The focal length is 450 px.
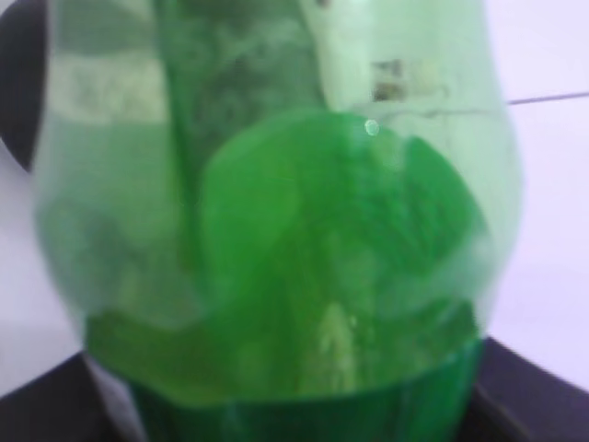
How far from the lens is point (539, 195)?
29.3 cm

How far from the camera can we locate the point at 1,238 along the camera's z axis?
135 mm

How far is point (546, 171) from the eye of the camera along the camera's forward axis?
29.1cm

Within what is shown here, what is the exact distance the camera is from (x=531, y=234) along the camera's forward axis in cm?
29.5

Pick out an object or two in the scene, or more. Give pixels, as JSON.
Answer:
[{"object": "sprite", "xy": [294, 275]}]
